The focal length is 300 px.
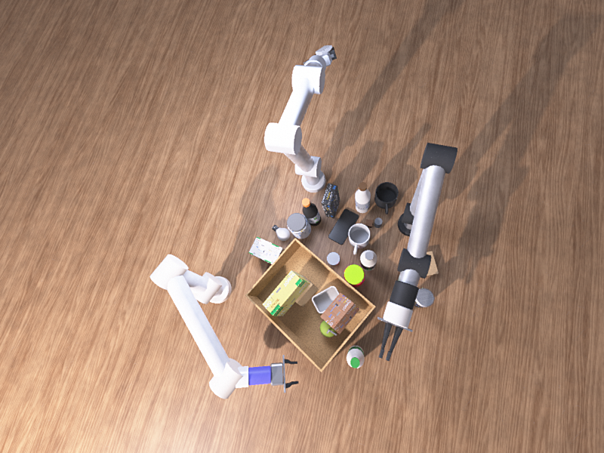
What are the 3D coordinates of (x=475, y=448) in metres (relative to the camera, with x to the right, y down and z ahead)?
(0.588, 0.754, 1.034)

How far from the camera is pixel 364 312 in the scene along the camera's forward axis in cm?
121.1

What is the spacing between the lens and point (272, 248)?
1.27 metres

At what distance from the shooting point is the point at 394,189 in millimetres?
1283

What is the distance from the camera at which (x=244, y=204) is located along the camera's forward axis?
1.44 meters

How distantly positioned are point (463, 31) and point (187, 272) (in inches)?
65.83

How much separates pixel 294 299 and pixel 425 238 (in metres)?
0.54

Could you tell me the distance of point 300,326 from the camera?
1241 millimetres

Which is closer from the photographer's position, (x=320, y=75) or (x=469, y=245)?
(x=320, y=75)

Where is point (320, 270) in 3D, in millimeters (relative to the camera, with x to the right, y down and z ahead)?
(78, 187, 1287)

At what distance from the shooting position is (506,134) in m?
1.30

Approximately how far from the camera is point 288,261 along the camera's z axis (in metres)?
1.32

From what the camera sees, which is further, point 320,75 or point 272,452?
point 272,452

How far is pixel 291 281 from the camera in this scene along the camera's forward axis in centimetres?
113.3

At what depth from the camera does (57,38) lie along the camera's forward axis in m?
2.02

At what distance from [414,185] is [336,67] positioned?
0.74 metres

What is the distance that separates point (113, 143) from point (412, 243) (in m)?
1.65

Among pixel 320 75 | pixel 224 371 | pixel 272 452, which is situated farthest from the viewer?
pixel 272 452

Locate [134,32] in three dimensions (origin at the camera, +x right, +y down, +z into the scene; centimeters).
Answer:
(-104.4, -120.3, 189.4)

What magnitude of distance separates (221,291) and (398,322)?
0.74m

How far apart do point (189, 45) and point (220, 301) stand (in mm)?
1487

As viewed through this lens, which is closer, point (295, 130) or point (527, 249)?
point (295, 130)

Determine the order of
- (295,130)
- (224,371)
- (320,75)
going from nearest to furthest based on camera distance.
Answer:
(295,130) < (320,75) < (224,371)
